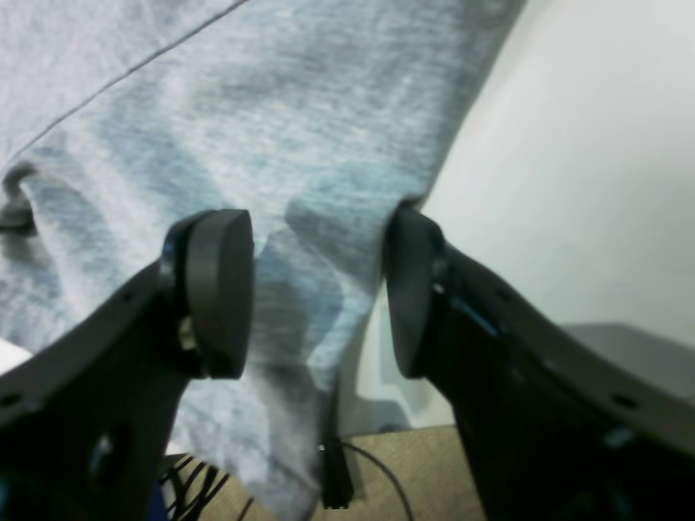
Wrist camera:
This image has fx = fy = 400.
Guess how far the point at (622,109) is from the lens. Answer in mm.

95

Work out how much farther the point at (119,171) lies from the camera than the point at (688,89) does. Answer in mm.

43

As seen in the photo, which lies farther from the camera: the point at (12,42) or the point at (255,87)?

point at (12,42)

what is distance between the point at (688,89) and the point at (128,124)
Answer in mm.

159

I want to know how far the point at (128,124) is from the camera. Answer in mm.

134

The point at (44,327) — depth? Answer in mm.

146

